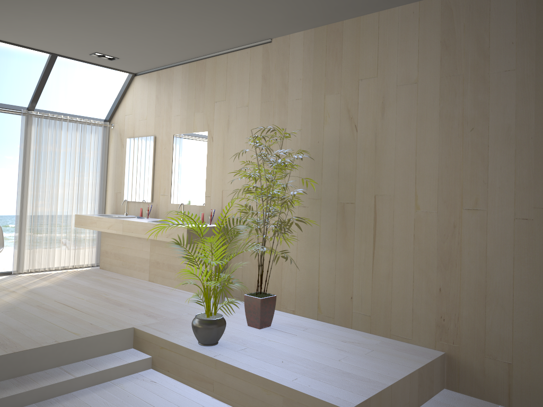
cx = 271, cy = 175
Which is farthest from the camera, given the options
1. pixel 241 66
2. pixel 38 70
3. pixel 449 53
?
pixel 38 70

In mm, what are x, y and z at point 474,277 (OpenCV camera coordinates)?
(1481, 748, 3418)

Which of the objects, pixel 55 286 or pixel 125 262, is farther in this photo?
pixel 125 262

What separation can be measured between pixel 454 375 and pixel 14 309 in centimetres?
380

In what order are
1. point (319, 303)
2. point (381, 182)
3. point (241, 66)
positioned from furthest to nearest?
point (241, 66)
point (319, 303)
point (381, 182)

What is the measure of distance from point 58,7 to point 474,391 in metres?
4.65

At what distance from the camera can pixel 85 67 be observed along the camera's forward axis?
16.2 metres

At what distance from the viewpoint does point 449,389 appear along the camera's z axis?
11.5 feet

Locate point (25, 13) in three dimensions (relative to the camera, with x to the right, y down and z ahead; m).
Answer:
(-2.32, -1.52, 4.41)

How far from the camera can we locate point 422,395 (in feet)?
10.6

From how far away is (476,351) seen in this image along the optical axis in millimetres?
3379

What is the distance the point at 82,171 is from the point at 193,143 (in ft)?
6.41

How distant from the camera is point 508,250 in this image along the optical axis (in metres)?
3.28

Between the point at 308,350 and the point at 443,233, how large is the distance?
4.41ft

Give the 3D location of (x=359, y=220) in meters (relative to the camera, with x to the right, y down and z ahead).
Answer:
(0.76, 0.39, 4.08)

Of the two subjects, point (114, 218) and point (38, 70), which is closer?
point (114, 218)

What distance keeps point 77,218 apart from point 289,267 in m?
3.33

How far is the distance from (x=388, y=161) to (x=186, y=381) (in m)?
2.33

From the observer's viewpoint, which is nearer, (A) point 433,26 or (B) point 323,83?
(A) point 433,26

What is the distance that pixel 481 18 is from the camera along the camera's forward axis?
3487 millimetres

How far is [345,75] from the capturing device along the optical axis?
4.25 meters

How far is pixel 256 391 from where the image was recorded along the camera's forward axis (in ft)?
9.69

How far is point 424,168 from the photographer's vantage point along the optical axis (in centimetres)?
372
